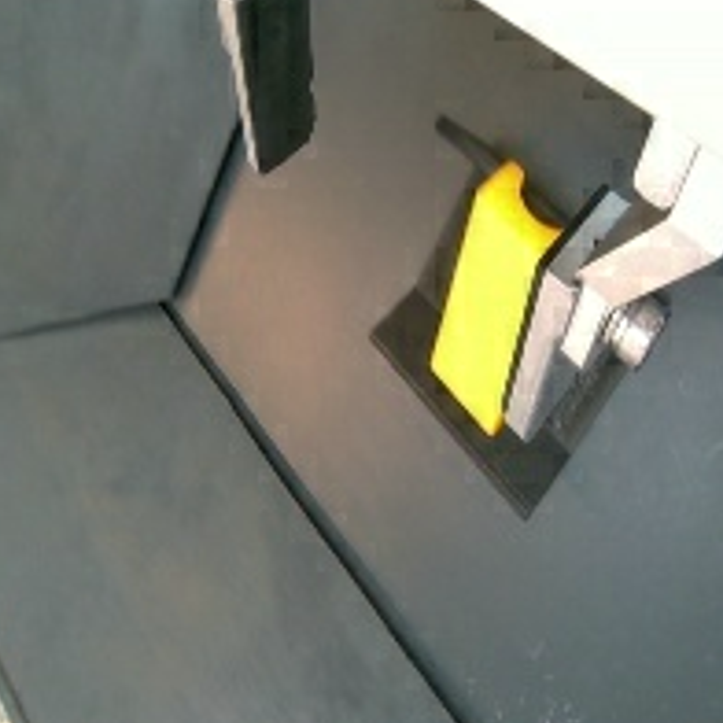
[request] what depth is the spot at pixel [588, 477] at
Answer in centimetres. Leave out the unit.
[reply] 32.2
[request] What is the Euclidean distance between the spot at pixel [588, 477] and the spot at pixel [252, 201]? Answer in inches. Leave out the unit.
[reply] 10.8
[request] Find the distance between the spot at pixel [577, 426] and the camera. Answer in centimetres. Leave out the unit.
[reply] 31.7
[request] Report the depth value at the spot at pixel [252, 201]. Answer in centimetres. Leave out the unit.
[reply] 43.1
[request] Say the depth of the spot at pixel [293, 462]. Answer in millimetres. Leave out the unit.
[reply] 428
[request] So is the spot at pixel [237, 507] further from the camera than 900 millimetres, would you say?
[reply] No
